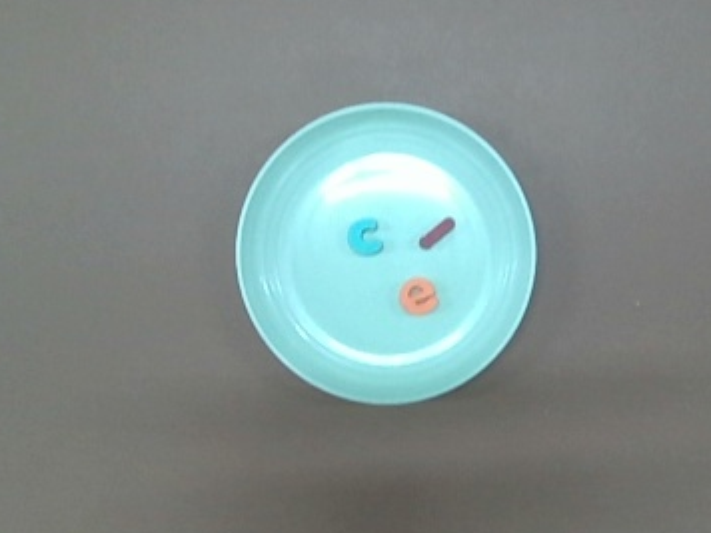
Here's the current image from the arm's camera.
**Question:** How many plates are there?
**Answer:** There is one plate.

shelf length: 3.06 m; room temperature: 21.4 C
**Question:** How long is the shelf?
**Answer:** The shelf is 3.06 m long.

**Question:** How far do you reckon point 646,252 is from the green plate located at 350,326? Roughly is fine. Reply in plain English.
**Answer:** Taking depth into account, point 646,252 and the green plate located at 350,326 are 0.21 meters apart.

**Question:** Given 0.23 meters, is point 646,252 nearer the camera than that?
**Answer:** Nope

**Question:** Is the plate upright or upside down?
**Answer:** The plate is upright, with its inside facing up.

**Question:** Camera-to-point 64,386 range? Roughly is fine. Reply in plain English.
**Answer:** From the viewpoint of this photo, point 64,386 is 0.56 meters away.

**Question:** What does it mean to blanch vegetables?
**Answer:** Boil briefly, then chill in ice water.

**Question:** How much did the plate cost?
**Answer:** Can't tell from the photo.

